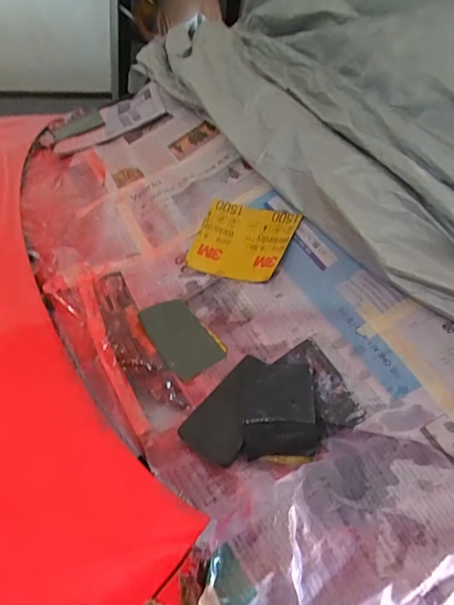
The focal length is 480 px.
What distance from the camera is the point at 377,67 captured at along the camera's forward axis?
0.746m

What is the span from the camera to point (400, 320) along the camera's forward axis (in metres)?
0.540

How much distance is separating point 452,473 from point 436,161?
373mm

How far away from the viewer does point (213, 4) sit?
2.322m

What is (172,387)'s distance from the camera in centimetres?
57.2

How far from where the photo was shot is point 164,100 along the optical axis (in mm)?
1098

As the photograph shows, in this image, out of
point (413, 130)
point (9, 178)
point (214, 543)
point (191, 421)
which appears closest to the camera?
point (214, 543)

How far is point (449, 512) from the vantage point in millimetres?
464

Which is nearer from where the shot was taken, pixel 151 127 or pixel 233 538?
pixel 233 538

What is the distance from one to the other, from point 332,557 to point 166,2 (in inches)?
109.60

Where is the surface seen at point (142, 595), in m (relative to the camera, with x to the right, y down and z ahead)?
(-0.074, 0.259, 0.428)

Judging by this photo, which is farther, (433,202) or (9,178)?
(9,178)

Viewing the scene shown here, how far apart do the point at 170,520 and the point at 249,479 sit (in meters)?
0.086

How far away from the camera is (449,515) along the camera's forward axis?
46.3 centimetres

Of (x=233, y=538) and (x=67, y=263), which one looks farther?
(x=67, y=263)

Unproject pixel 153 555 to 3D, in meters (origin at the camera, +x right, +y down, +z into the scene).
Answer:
(-0.068, 0.235, 0.451)

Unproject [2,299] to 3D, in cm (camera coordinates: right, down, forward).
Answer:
(-31.1, -0.5, 66.9)

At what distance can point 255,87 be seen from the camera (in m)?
0.832

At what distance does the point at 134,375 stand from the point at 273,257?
0.235 metres

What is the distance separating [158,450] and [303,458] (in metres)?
0.152

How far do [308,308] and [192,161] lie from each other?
403 millimetres

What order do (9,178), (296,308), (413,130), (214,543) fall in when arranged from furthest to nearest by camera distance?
(9,178) > (413,130) > (296,308) > (214,543)

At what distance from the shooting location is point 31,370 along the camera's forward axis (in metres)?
0.577
